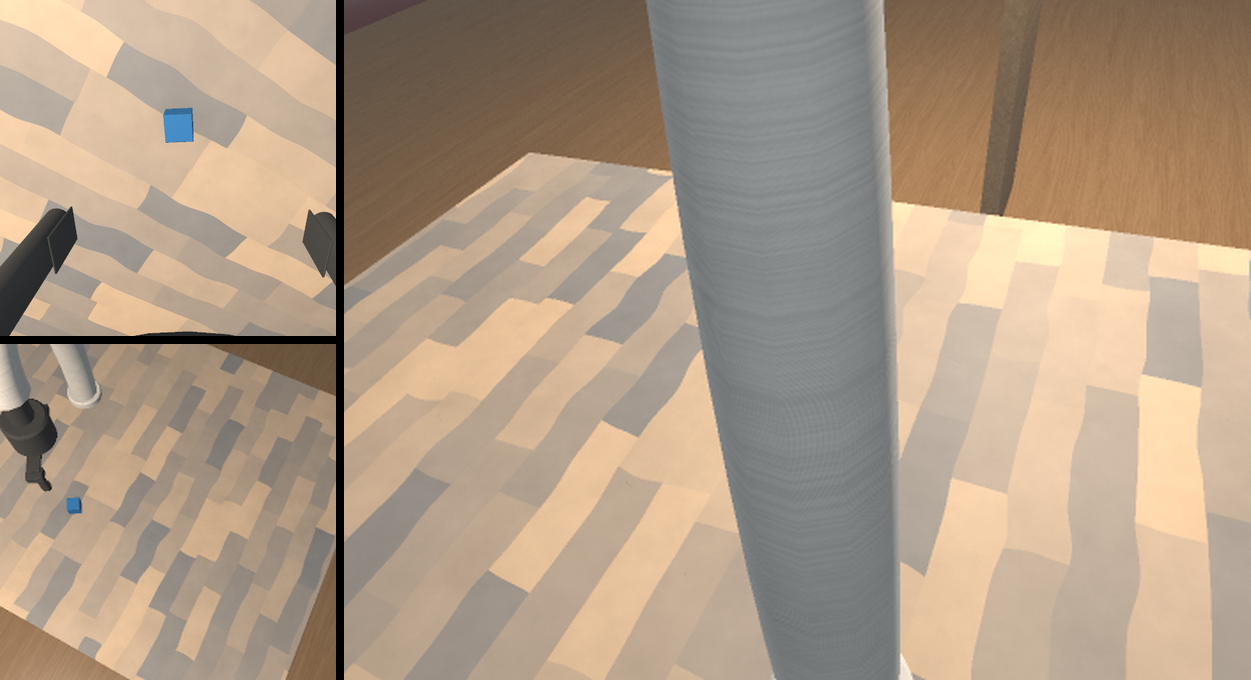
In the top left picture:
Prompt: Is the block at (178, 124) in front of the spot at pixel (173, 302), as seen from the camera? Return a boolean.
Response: True

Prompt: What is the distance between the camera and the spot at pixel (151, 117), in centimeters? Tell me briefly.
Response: From the lens, the spot at pixel (151, 117) is about 33.1 centimeters away.

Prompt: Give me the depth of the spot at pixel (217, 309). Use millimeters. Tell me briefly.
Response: The camera is separated from the spot at pixel (217, 309) by 446 millimeters.

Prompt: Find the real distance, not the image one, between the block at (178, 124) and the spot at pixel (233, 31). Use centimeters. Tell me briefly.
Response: The 3D distance between the block at (178, 124) and the spot at pixel (233, 31) comes to 10.6 centimeters.

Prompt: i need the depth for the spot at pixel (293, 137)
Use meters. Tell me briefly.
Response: Looking through the camera, the spot at pixel (293, 137) is about 0.325 meters away.

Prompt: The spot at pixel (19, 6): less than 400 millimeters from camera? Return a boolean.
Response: True

